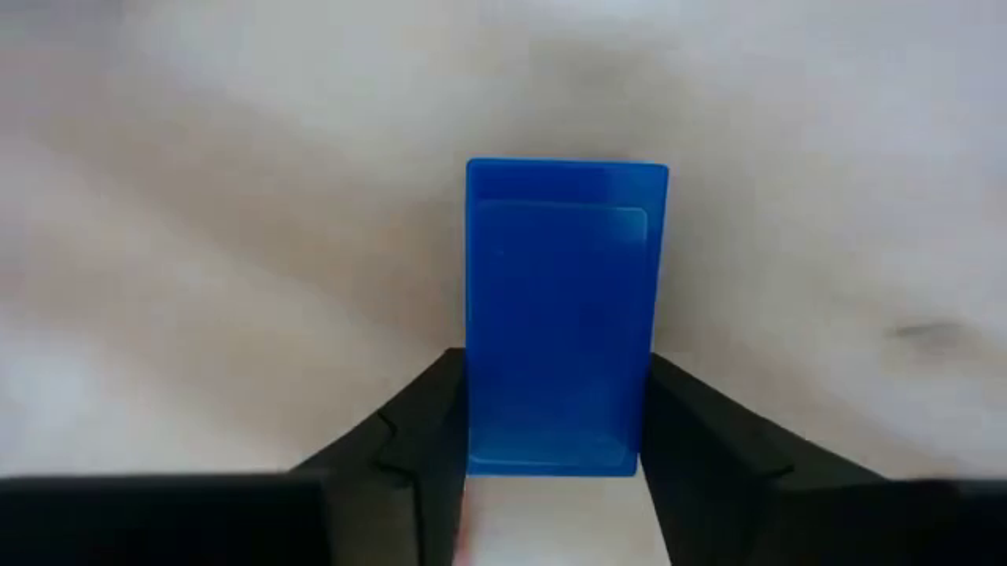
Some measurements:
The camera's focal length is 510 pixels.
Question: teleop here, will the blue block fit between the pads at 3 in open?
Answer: Yes

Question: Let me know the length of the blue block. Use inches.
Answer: I'd put the blue block at 2.3 in.

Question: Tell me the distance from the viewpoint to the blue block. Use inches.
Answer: Depth: 3.5 in.

